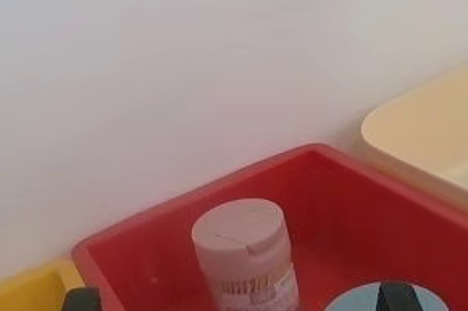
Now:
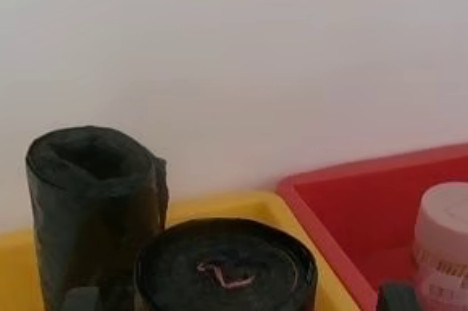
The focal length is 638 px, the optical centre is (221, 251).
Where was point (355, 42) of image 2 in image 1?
[94, 97]
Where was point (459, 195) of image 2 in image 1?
[229, 215]
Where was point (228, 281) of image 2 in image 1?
out of view
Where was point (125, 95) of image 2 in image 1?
out of view
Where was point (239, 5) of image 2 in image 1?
out of view
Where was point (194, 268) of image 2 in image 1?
out of view
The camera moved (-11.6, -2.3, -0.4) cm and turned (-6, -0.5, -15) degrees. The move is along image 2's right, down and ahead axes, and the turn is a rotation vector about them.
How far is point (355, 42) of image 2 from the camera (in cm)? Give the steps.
Match in image 1: (94, 97)
Lens distortion: small
Corrected for the turn = (94, 97) rotated by (6, 0.5, 15) degrees = (150, -3)
Shift in x = 150 - 355 = -205 px
Pixels from centre = 150 - 221 = -71 px
Depth = (focal length * move right - pixels from centre * move ahead) / shift = (638 * (-11.6) - (-71) * (-0.4)) / (-205) = (-7400.8 - 28.4) / (-205) = -7429.2 / (-205) = 36.2 cm
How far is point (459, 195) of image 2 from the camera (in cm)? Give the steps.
Match in image 1: (229, 215)
Lens distortion: small
Corrected for the turn = (229, 215) rotated by (6, 0.5, 15) degrees = (253, 152)
Shift in x = 253 - 459 = -206 px
Pixels from centre = 253 - 221 = 32 px
Depth = (focal length * move right - pixels from centre * move ahead) / shift = (638 * (-11.6) - 32 * (-0.4)) / (-206) = (-7400.8 - (-12.8)) / (-206) = -7388 / (-206) = 35.9 cm
